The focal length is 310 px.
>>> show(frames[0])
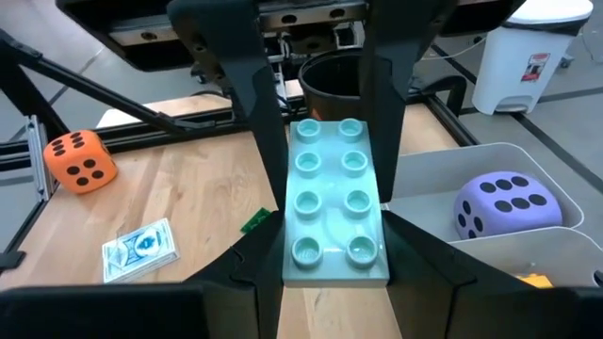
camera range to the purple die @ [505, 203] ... 326 mm
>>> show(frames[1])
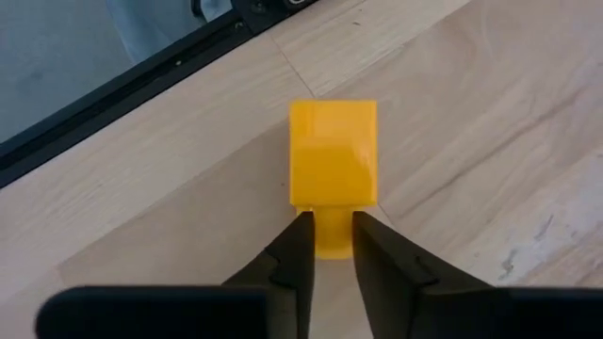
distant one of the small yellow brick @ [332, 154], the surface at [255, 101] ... the surface at [255, 101]
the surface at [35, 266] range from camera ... 129 mm
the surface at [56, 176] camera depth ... 136 mm
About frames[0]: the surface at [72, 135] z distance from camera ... 522 mm
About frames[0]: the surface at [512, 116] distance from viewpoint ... 1931 mm
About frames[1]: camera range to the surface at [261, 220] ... 134 mm
